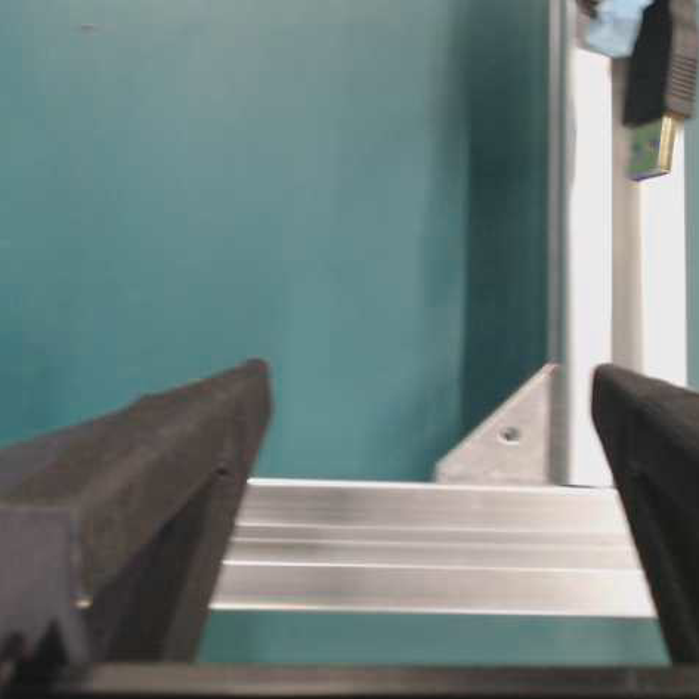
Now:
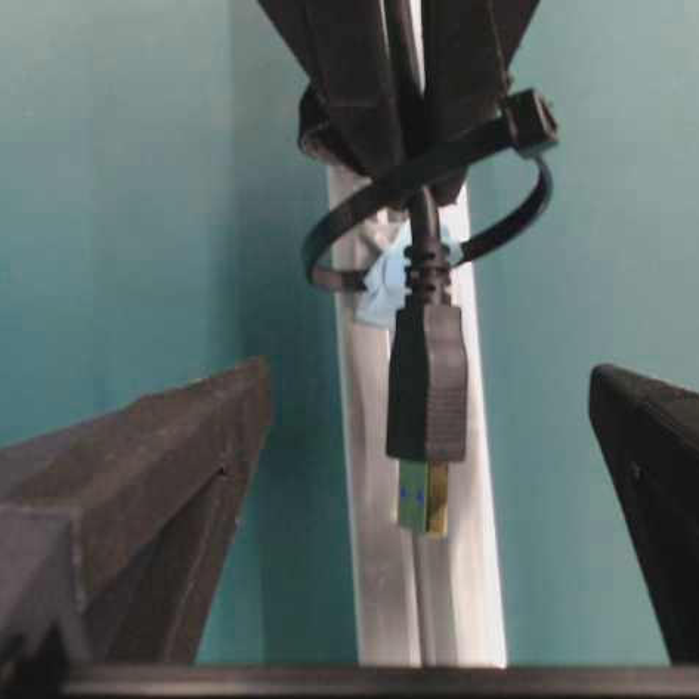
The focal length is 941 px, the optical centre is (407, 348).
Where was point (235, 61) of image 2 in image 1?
out of view
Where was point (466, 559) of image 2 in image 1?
[654, 238]
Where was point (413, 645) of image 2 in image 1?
[603, 303]
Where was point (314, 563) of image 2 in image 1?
[507, 261]
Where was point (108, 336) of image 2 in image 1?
[353, 60]
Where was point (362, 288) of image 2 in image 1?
[593, 11]
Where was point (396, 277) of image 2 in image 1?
[622, 3]
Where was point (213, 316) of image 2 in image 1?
[440, 55]
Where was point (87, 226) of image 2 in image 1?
out of view
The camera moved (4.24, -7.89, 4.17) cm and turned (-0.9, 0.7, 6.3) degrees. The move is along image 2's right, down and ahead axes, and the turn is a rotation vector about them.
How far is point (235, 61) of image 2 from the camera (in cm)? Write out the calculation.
Match in image 1: out of view, so can't triangulate
Depth by eye ≈ 23.0 cm
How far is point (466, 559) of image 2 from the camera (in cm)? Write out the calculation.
Match in image 1: (654, 238)
Lens distortion: small
Corrected for the turn = (654, 238) rotated by (0.9, -0.7, -6.3) degrees = (628, 198)
Disparity in y = 198 - 559 = -361 px
Pixels from centre = 198 - 348 = -150 px
Depth = (focal length × move down - pixels from centre × move ahead) / disparity = (941 × (-7.89) - (-150) × 4.17) / (-361) = (-7424.49 - (-625.5)) / (-361) = -6798.99 / (-361) = 18.8 cm
